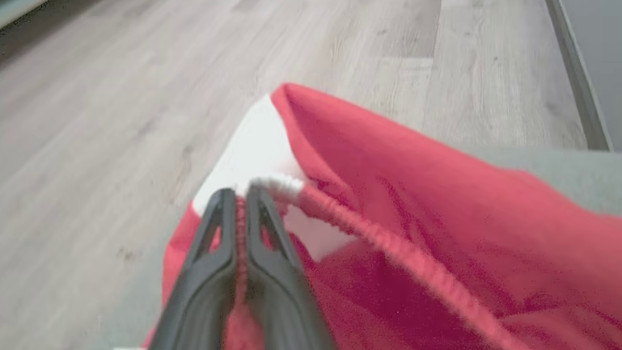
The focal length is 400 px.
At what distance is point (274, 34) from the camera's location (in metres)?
1.304

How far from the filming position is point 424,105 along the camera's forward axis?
3.194 ft

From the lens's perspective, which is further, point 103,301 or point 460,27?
point 460,27

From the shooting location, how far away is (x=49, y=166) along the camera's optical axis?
91.5 cm

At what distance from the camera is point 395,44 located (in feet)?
3.882

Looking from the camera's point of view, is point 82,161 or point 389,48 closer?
point 82,161

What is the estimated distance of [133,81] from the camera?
1179 mm

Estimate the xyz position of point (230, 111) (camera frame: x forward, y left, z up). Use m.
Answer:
(1.021, 0.209, 0.166)

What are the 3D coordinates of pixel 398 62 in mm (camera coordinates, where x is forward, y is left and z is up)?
(1114, -230, 302)

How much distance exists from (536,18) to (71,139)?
1342mm

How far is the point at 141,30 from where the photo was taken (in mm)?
1460

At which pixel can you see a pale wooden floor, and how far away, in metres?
(85, 104), 1.107 metres

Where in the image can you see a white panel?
(258, 153)

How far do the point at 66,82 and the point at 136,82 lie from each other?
0.944 feet

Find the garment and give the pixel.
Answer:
(449,280)

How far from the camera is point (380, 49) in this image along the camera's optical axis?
3.824ft

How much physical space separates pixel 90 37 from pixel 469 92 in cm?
139.4

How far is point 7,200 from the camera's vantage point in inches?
32.82

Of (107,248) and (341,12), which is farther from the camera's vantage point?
(341,12)

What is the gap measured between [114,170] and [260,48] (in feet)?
2.038
